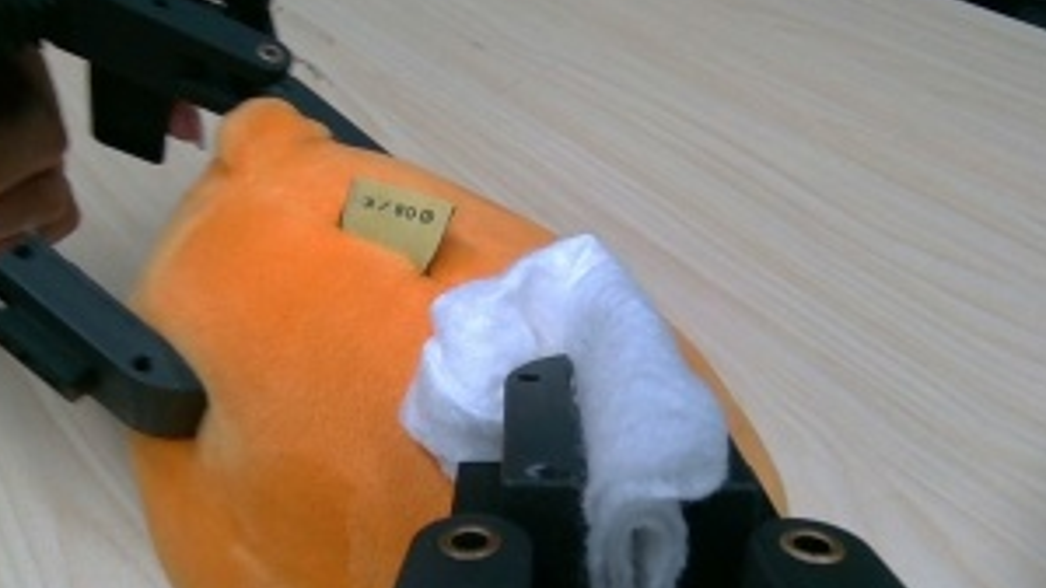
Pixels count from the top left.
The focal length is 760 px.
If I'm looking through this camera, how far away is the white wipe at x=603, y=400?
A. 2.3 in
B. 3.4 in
B
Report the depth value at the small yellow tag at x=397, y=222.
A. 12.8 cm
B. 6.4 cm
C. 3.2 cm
A
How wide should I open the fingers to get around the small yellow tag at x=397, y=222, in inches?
0.4 in
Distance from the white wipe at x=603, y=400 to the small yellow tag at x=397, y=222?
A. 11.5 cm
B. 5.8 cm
B
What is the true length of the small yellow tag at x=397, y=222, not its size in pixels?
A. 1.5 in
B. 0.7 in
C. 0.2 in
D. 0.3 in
B
